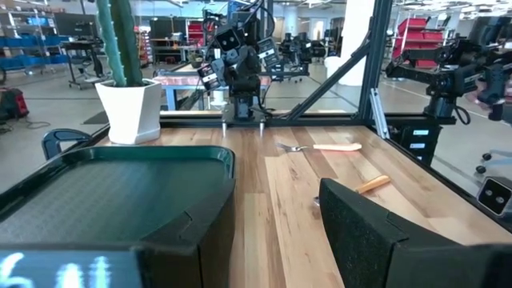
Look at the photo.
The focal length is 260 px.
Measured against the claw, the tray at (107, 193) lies left.
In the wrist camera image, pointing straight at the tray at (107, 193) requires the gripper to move down.
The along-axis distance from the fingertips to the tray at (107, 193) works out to 28.4 centimetres.
